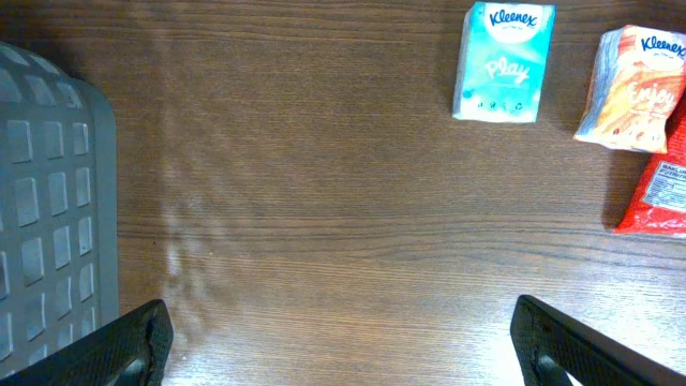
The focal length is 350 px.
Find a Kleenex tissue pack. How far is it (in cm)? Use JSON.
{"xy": [508, 28], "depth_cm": 22.6}
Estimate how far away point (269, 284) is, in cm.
30.4
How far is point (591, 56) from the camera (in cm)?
25.1
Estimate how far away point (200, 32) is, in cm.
27.0
